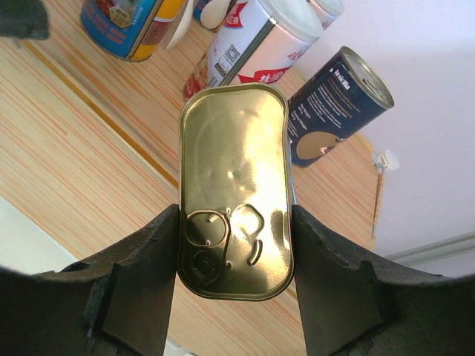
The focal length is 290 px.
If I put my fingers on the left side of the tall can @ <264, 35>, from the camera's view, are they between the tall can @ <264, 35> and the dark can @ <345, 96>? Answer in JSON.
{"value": "no"}
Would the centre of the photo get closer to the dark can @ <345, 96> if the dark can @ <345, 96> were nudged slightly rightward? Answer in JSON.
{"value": "no"}
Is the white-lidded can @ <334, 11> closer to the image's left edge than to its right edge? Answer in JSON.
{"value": "no"}
